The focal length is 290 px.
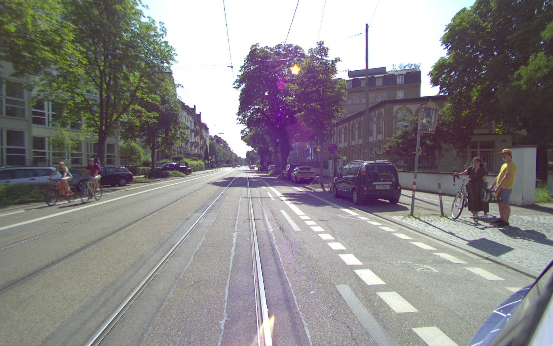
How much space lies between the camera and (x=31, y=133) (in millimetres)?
26996

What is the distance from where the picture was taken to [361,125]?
38.2 metres

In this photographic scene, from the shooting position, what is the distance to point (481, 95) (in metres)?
21.6

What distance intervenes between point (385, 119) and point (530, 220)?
25.2 m

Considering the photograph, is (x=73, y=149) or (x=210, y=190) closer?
(x=210, y=190)

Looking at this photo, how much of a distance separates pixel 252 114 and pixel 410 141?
818 inches

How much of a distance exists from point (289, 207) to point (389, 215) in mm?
3233

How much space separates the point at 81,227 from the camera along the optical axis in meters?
6.78

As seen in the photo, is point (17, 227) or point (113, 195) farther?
point (113, 195)

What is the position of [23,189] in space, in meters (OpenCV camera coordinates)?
(-10.27, 0.78, 11.76)

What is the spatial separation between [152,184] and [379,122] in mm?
24892

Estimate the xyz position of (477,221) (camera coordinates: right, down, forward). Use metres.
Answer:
(5.24, 1.28, 7.34)

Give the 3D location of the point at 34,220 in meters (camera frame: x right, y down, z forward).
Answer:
(-6.59, 1.36, 7.92)

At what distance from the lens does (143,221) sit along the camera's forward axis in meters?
7.48

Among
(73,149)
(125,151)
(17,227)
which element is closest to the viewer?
(17,227)

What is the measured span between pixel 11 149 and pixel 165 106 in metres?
14.1

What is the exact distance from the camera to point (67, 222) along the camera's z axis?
24.6 feet

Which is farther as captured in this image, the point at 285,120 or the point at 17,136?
the point at 285,120

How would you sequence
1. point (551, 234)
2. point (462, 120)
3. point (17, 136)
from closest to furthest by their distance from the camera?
point (551, 234)
point (462, 120)
point (17, 136)

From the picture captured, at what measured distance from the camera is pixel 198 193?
1493 centimetres

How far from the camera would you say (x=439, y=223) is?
24.2ft

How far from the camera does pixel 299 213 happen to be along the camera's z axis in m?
8.58

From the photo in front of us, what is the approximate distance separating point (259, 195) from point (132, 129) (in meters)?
24.0
